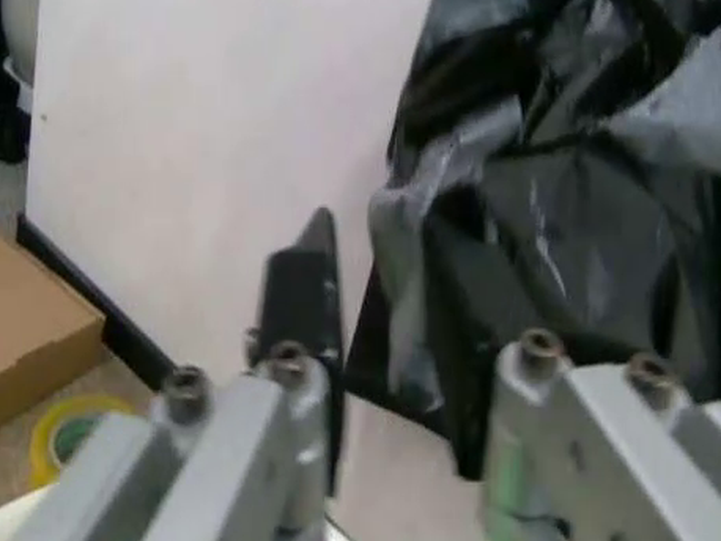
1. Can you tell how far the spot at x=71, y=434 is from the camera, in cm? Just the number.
57.3
